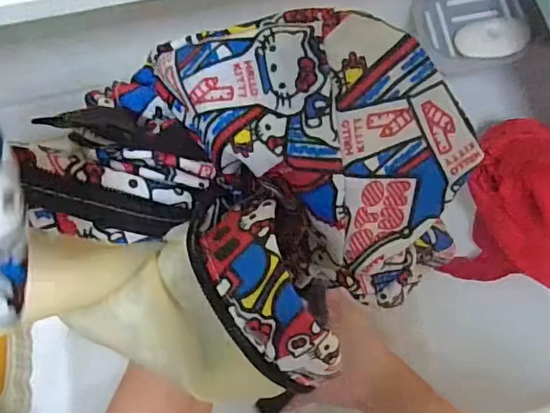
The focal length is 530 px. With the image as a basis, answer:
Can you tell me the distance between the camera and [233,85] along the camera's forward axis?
0.715 ft

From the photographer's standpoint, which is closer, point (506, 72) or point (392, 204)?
point (392, 204)

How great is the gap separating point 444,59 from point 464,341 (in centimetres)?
34.5

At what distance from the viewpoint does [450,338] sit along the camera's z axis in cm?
66.3

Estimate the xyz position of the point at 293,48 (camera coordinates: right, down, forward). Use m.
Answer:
(0.008, -0.060, 0.207)

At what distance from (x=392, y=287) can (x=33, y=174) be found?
0.583ft

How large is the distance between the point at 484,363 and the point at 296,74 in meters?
0.538

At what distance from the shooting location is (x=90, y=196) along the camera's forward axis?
231mm

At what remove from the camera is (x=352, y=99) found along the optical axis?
0.208 m

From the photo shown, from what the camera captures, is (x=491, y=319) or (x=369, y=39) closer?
(x=369, y=39)

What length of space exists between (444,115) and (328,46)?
0.174 feet

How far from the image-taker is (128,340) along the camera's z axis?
244mm

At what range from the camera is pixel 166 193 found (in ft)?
0.813

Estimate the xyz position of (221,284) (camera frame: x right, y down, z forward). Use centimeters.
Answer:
(-1.9, 2.9, 19.7)

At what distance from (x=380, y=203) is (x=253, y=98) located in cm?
6.5

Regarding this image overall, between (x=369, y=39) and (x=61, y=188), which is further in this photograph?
(x=61, y=188)

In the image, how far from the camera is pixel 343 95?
207 mm

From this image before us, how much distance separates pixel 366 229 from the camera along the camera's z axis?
21.5cm

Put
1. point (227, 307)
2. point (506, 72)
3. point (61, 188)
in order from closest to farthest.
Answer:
point (227, 307) → point (61, 188) → point (506, 72)

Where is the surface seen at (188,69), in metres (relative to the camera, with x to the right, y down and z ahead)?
(-0.034, -0.055, 0.225)

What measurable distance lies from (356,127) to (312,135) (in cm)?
1.8

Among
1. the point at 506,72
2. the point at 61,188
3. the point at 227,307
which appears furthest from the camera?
the point at 506,72

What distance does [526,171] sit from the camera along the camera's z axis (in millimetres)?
515
